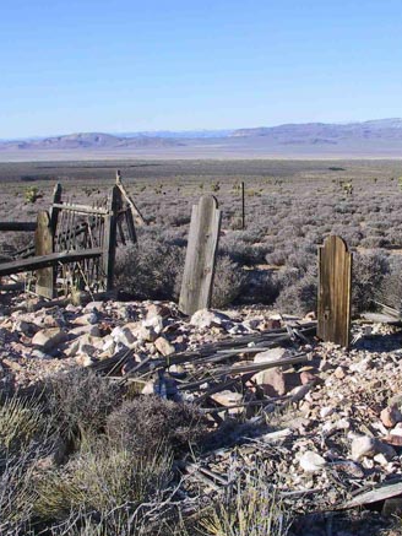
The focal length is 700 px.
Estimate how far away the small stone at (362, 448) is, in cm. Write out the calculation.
Edge pixels: (350, 448), (377, 448)
Physical size ≈ 18.8 cm
Size in the image = 377 - 350 = 27 px
Depth = focal length × physical size / size in the image = 700 × 18.8 / 27 = 487.4 cm
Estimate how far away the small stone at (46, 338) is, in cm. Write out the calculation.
Edge pixels: (31, 339), (66, 339)
Physical size ≈ 35.4 cm
Size in the image = 66 - 31 = 35 px
Depth = focal length × physical size / size in the image = 700 × 35.4 / 35 = 708.0 cm
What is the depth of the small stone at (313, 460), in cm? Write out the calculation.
Edge pixels: (298, 462), (326, 462)
Physical size ≈ 18.2 cm
Size in the image = 326 - 298 = 28 px
Depth = focal length × physical size / size in the image = 700 × 18.2 / 28 = 455.0 cm
